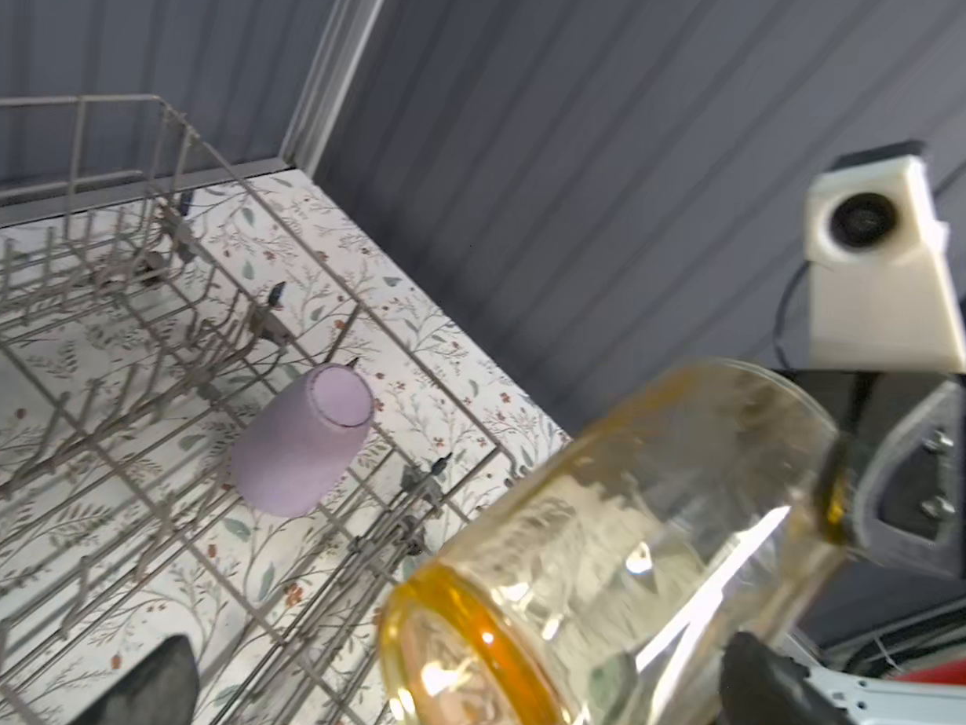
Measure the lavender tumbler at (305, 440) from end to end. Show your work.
Actual size ≈ 12.1 cm
Edge pixels: (247, 502), (363, 379)
Apparent size = √((363 − 247)² + (502 − 379)²) = 169 px
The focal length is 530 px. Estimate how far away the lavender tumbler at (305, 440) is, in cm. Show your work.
Distance = focal length × actual size / apparent size = 530 × 12.1 / 169 = 37.9 cm
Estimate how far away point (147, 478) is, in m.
0.40
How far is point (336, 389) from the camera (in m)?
0.35
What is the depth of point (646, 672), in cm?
11.2
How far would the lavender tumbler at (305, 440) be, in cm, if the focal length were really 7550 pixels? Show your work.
Distance = focal length × actual size / apparent size = 7550 × 12.1 / 169 = 540.6 cm
